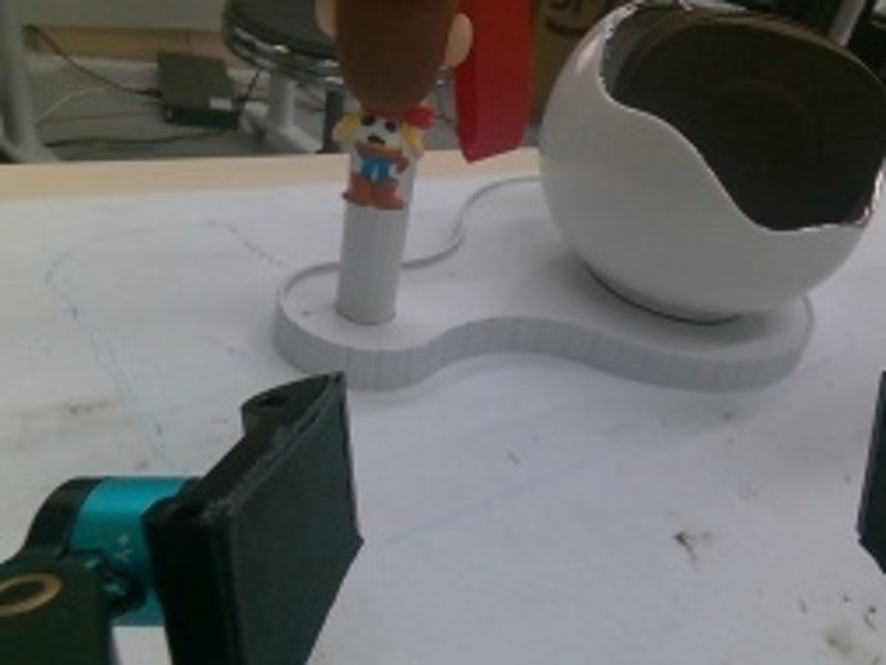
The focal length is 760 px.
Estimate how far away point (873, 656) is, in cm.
21.2
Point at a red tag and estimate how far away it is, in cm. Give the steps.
Position in the image: (495, 75)
Edges: (457, 78), (527, 78)
Apparent size = 527 - 457 = 70 px
Real size: about 2.1 cm
Depth = focal length * real size / apparent size = 760 * 2.1 / 70 = 22.8 cm
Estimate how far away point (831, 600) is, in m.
0.225
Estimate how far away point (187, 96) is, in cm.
190.5
